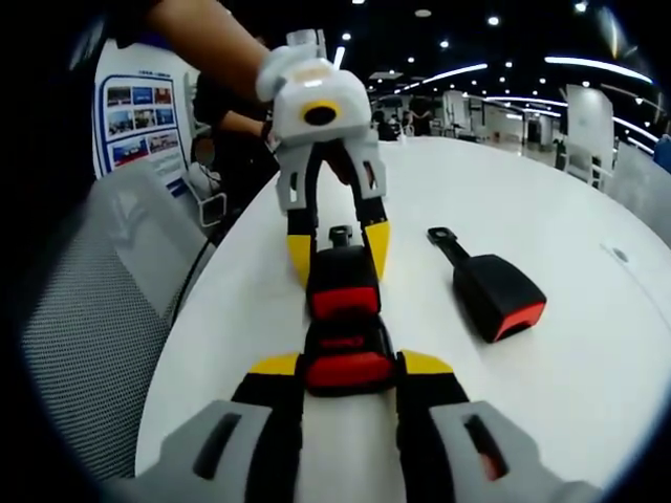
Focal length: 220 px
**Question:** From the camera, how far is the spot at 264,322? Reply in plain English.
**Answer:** Roughly 6 in.

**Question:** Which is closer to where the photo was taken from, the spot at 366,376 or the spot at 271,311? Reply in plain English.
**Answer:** The nearer one is the spot at 366,376.

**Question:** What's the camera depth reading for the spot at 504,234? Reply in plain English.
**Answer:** 9 in from the camera.

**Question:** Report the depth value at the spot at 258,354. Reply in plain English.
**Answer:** The camera is 5 in from the spot at 258,354.

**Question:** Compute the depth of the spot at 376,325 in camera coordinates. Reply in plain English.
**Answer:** That's 5 in.

